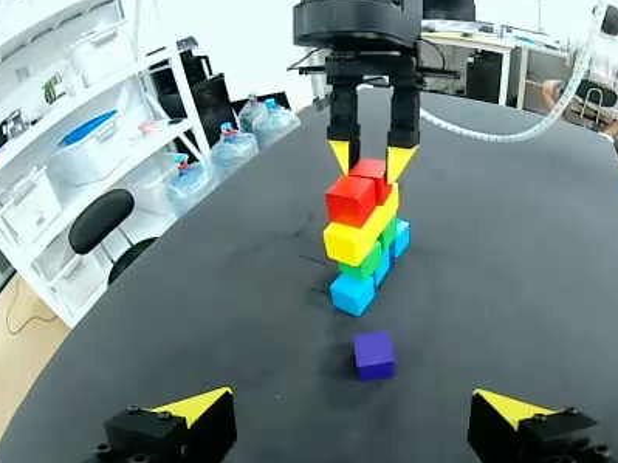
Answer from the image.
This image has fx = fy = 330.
> For the log: distance between the red cube at 352,202 and the green cube at 361,271?
(A) 1.2 inches
(B) 2.7 inches
B
> Width of the red cube at 352,202 please.
(A) 3.2 inches
(B) 1.7 inches
(C) 6.1 inches
B
> Which is farther out, the red cube at 352,202 or the green cube at 361,271?
(A) the red cube
(B) the green cube
B
